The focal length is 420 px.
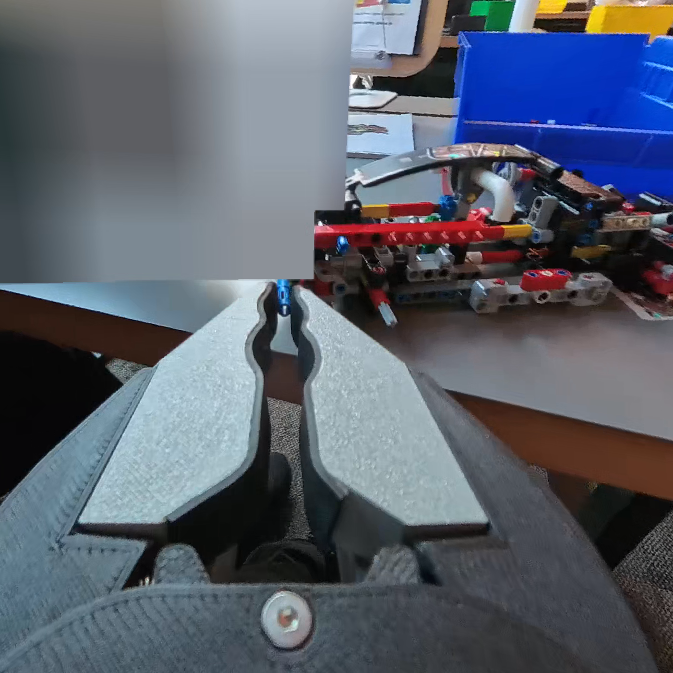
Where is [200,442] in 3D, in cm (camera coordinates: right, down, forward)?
(-2.6, 1.9, 7.5)

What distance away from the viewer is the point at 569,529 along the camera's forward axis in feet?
0.228

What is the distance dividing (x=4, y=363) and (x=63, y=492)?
41.0 centimetres

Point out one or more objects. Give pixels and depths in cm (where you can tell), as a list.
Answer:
- blue bin [597, 106]: 57.5 cm
- small blue pin [283, 296]: 13.4 cm
- grey bench [543, 372]: 19.6 cm
- brick-built car chassis [489, 247]

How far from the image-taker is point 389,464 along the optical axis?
7.6 cm

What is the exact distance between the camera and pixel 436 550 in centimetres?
6.4

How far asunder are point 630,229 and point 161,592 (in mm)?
263

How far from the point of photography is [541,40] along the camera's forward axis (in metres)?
0.546

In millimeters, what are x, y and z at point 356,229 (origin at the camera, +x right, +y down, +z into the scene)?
(7, -49, 192)

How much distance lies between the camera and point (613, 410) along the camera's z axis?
18.0 cm

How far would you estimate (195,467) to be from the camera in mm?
71

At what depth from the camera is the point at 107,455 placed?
0.071 metres

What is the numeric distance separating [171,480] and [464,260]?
20.6 centimetres

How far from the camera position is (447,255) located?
219mm

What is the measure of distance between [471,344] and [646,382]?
70 mm
